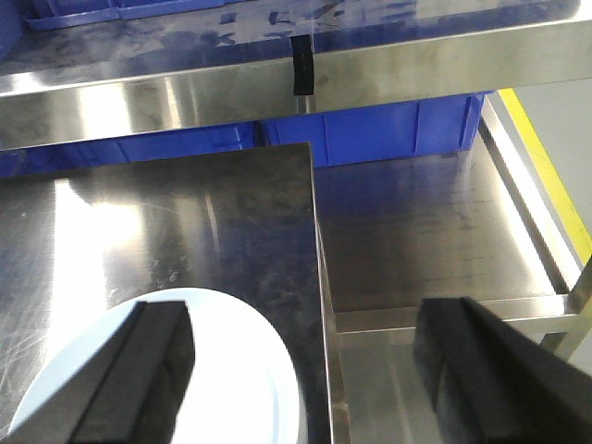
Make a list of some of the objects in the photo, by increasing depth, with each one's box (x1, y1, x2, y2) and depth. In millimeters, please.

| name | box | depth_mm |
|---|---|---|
| white round plate | [10, 288, 307, 444] | 307 |
| blue plastic bin | [262, 93, 485, 167] | 1000 |

